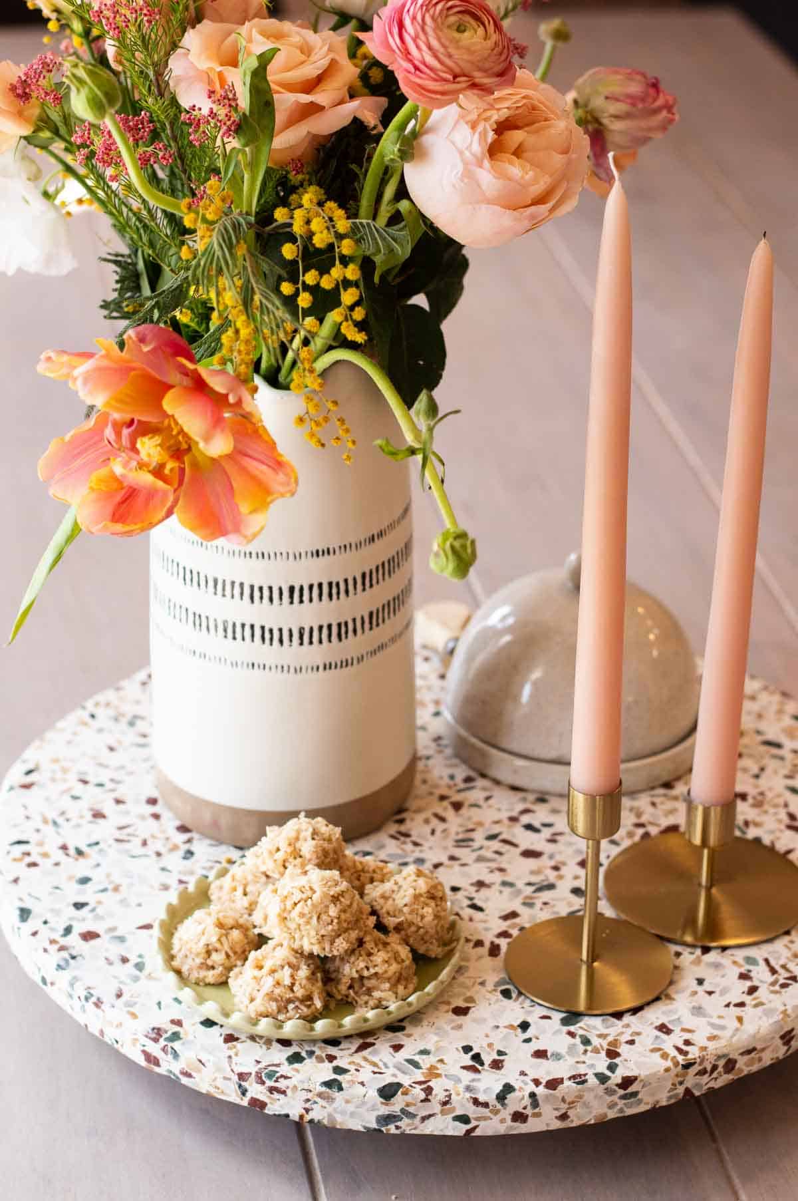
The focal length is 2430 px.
How long is the brass candlestick holder at pixel (588,935) at its longest point?
[1] 145 mm
[2] 93 mm
[3] 59 mm
2
Longest visible extent of the pink taper candle at pixel (605,517)?
[1] 143 mm
[2] 228 mm
2
Planning a pinch grasp on the coconut macaroon at pixel (317,911): how wide is it?
[1] 150 mm
[2] 79 mm
[3] 22 mm
[4] 42 mm
4
Would you say the brass candlestick holder at pixel (588,935) is wider than 30 mm?
[1] Yes
[2] No
1
